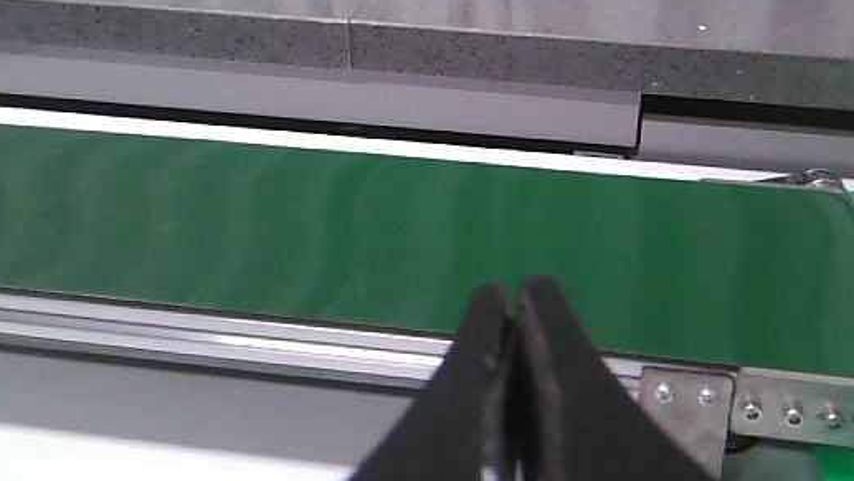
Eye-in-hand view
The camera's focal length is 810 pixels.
wrist frame vert delta from the gripper axis to the bolted bracket seen at [686, 399] (centimeters): down 13.3
the bolted bracket seen at [686, 399] L-R distance from jaws (centimeters): right 6.3
the bolted bracket seen at [686, 399] forward distance from tips along the gripper's pointing direction (centimeters): 15.3
